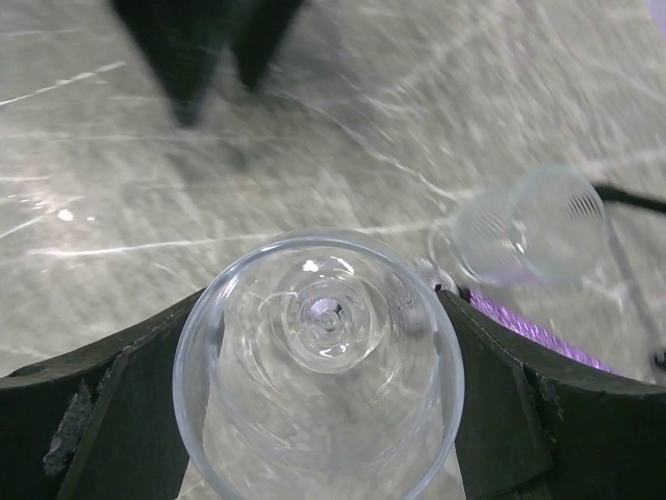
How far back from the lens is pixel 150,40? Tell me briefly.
Somewhere near 7.7 inches.

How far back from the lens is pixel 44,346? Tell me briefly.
Somewhere near 10.3 inches.

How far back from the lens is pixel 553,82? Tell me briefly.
Somewhere near 15.0 inches.

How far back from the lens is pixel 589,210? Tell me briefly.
Somewhere near 9.6 inches.

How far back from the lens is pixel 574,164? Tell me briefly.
Somewhere near 14.9 inches.

